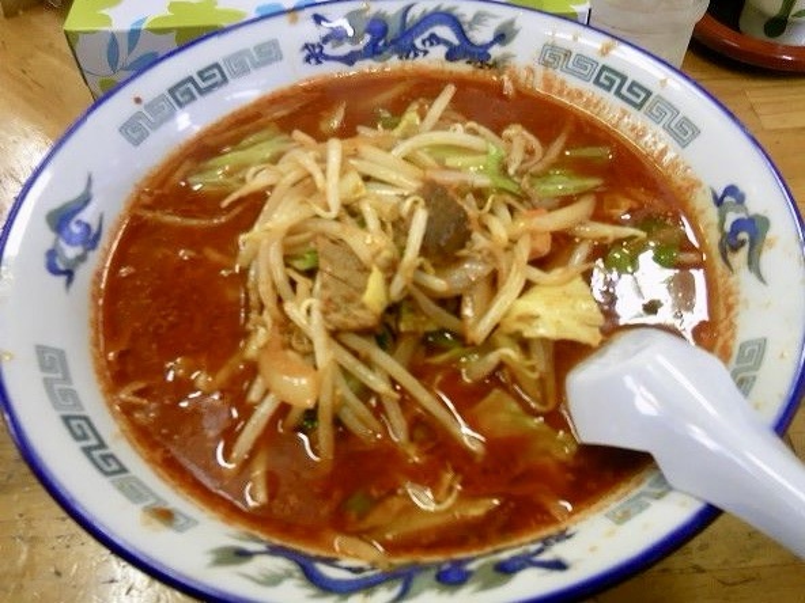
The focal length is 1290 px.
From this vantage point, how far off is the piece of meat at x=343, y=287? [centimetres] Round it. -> 34
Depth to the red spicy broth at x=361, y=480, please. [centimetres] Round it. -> 32
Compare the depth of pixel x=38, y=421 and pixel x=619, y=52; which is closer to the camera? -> pixel x=38, y=421
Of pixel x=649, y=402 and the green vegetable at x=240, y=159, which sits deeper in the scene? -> green vegetable at x=240, y=159
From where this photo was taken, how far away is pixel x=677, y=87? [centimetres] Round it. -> 37
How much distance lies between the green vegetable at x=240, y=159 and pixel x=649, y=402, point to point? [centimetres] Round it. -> 15
